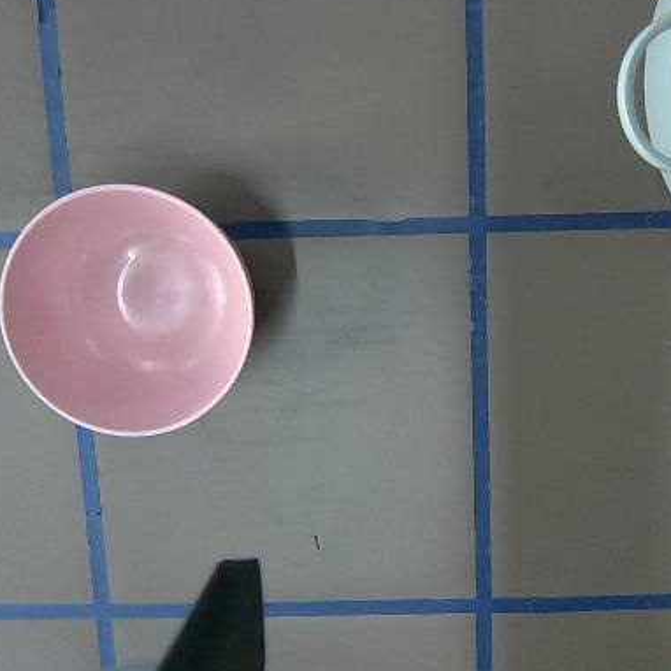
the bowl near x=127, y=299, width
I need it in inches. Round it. The bowl near x=127, y=299: about 5 in.
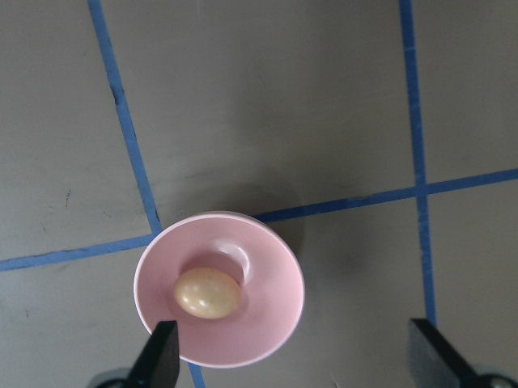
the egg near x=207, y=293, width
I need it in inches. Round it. The egg near x=207, y=293: about 2 in.
